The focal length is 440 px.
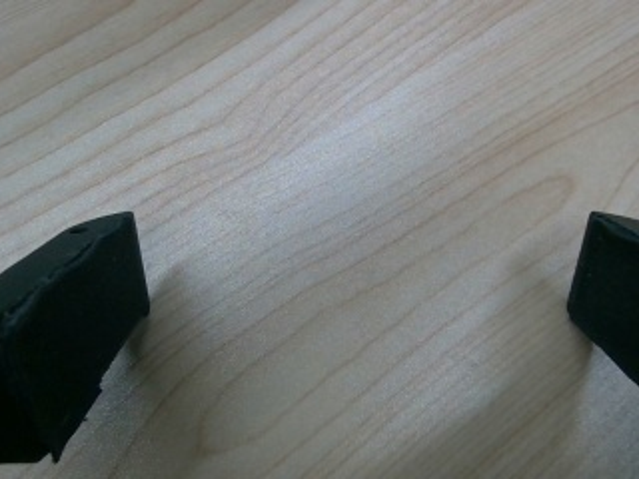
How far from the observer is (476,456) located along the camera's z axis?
0.085m

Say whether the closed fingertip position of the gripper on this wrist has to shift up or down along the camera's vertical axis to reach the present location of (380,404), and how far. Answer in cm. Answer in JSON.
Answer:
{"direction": "down", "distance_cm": 3.2}

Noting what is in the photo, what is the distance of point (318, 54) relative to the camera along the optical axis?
0.410 feet

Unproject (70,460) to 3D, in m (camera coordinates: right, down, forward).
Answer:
(-0.049, 0.044, 0.086)

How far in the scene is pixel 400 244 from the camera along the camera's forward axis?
0.103 metres

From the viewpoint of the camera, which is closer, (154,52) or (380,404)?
(380,404)

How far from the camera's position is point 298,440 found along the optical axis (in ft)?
0.285

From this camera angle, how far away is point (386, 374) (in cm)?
9.2

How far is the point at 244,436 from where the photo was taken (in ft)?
0.286

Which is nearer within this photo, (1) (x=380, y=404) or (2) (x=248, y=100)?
(1) (x=380, y=404)

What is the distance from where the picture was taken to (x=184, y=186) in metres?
0.109

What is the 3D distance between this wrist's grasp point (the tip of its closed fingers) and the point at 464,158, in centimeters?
3.4

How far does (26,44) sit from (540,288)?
6.07 inches

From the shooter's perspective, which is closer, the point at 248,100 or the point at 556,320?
the point at 556,320

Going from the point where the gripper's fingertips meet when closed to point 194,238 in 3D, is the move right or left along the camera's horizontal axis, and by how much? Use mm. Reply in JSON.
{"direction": "left", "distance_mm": 42}

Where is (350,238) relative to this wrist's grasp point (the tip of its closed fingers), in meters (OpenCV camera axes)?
(-0.005, -0.002, -0.008)

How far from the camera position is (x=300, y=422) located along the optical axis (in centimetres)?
8.8

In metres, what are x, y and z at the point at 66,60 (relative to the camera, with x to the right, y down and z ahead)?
(-0.072, -0.051, 0.124)

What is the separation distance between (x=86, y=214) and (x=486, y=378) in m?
0.100

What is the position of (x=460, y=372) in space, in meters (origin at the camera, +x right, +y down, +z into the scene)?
(0.030, 0.028, 0.092)

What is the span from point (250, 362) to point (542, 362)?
0.206 feet

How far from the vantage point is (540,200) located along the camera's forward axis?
107 mm

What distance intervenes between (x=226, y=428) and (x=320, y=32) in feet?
0.357

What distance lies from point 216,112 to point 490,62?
0.079 metres

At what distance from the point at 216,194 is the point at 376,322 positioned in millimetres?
50
